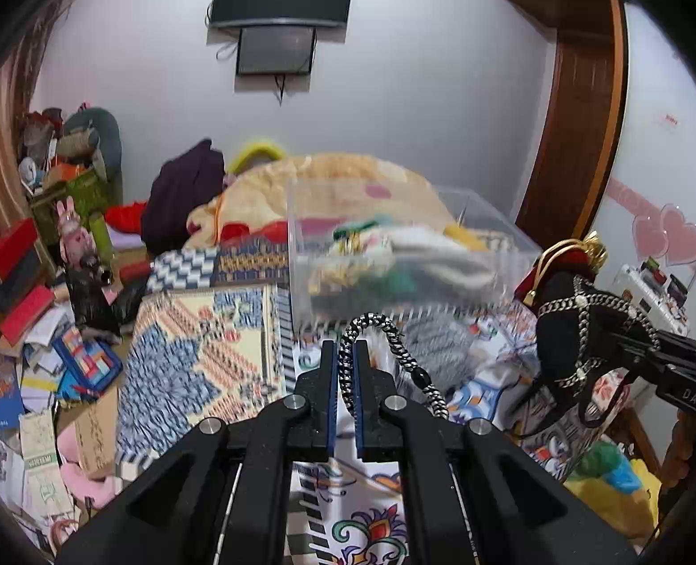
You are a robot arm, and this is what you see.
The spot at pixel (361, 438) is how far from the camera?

6.7 centimeters

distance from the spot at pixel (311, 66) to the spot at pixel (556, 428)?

162.4 centimeters

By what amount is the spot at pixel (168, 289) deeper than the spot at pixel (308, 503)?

12.5 centimeters

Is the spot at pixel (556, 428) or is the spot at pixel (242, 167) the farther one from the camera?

the spot at pixel (242, 167)

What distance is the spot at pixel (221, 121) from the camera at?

120.5 centimeters

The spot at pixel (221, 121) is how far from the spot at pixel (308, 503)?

163.7 centimeters

